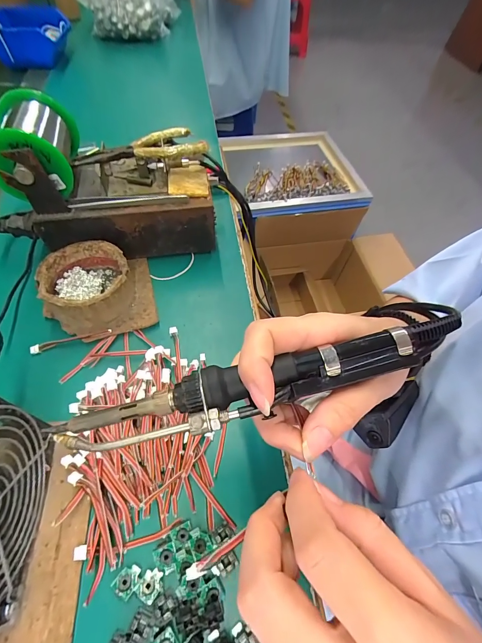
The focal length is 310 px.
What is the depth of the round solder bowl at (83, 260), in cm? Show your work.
Endpoints: (36, 273), (127, 273)
True size: about 9.2 cm
Apparent size = 127 - 36 = 91 px
Depth = focal length * true size / apparent size = 310 * 9.2 / 91 = 31.3 cm
